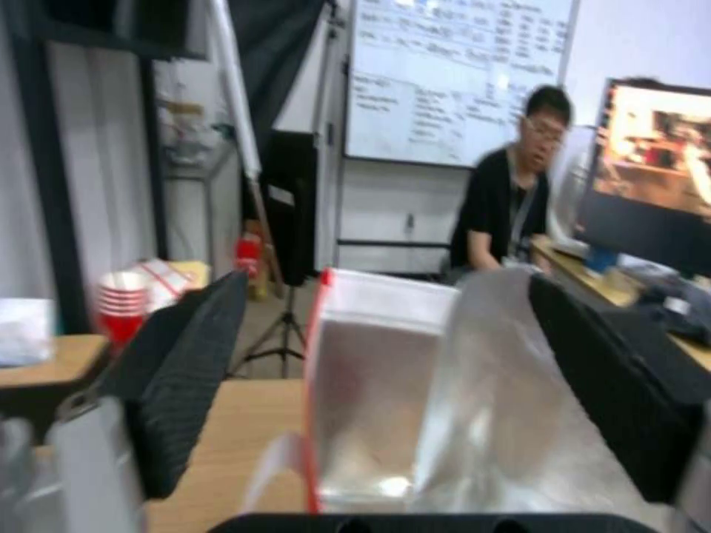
### What distance separates point (284, 166) from the camera, in millimetres?
roughly 2453 mm

### How far does point (509, 206) lie from the point of view of this shot, in millimetres?
roughly 1552 mm

### Point (301, 151) — depth, in millimetres?
roughly 2374 mm

### Point (608, 155) closer than 2000 mm to the lens?
yes

### depth check: point (76, 345) vs point (147, 458), which is farther
point (76, 345)

### How far is point (179, 501) from where the picture was taken, in millimetres?
roughly 455 mm

### Find the real distance, not the image one, between point (608, 155) and point (301, 151). In millimetres, please.
roughly 1754 mm

### How far is it from point (147, 458) over to point (179, 501), in millimetres?
roughly 466 mm

